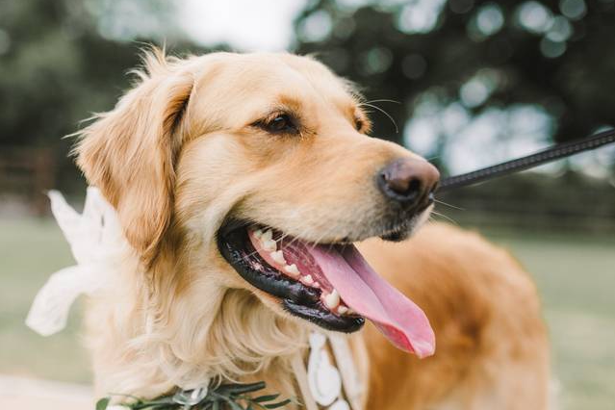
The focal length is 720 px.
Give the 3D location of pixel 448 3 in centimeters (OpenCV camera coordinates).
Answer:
(551, -788, 2885)

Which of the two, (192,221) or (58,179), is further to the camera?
(58,179)

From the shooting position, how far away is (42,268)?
1107 centimetres

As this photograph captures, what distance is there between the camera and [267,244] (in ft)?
6.89

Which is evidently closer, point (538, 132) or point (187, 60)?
point (187, 60)

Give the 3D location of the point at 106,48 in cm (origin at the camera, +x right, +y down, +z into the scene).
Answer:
(-976, -759, 3468)

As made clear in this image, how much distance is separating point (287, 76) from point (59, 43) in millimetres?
32567

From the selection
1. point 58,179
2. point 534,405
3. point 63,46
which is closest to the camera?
point 534,405

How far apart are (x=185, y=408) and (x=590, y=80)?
2733cm

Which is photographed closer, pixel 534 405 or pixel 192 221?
pixel 192 221

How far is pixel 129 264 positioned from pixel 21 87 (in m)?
31.6

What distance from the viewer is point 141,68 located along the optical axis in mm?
2684

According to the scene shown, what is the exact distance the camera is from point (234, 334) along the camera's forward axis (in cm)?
221

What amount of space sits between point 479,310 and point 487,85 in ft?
89.5

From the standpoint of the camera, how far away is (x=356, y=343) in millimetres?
2485

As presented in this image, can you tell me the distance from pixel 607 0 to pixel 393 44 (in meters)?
8.00

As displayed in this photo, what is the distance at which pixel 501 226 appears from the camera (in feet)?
84.4

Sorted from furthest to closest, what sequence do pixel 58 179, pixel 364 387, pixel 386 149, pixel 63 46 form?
pixel 63 46 → pixel 58 179 → pixel 364 387 → pixel 386 149

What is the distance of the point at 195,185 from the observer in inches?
86.0

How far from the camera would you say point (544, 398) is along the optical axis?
10.1ft

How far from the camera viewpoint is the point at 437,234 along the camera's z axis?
10.4 ft

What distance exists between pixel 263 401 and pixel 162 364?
331mm

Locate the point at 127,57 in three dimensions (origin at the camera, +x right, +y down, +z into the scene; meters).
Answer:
(-8.60, -7.06, 34.22)
